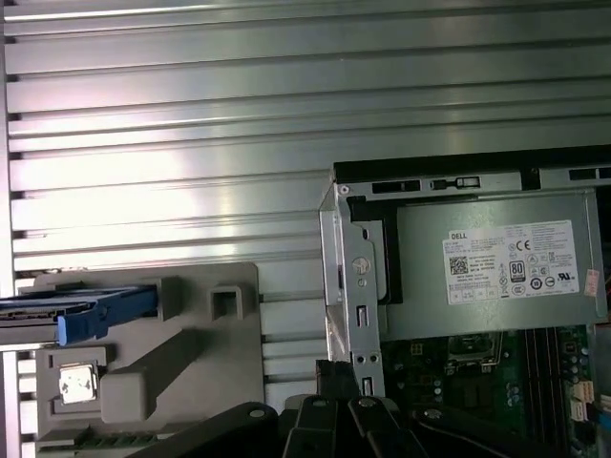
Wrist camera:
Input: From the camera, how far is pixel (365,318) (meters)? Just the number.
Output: 0.201
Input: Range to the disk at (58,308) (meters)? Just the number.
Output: 0.222
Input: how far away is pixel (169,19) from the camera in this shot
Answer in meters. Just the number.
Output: 0.384
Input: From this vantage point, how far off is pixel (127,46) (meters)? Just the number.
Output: 0.382
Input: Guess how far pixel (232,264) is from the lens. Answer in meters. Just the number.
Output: 0.369
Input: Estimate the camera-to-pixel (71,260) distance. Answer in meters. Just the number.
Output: 0.373
